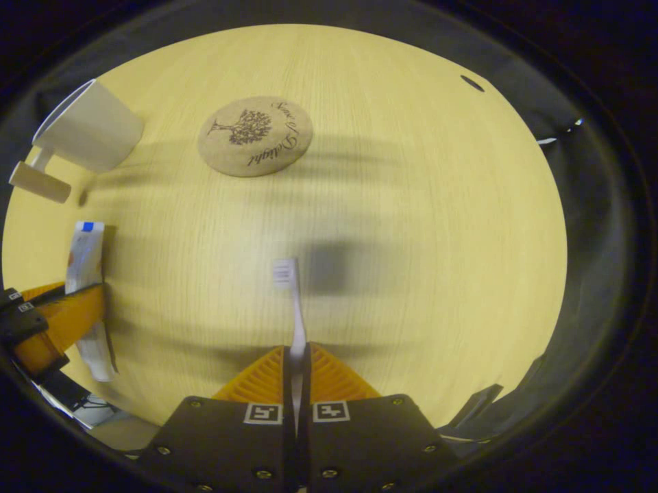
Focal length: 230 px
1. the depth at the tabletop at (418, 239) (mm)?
166
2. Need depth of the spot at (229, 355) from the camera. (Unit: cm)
14.5
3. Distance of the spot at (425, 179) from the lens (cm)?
17.5
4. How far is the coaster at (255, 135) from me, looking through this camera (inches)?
6.6
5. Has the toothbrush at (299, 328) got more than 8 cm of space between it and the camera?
Yes.
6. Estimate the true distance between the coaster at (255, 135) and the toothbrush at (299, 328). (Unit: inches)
7.2
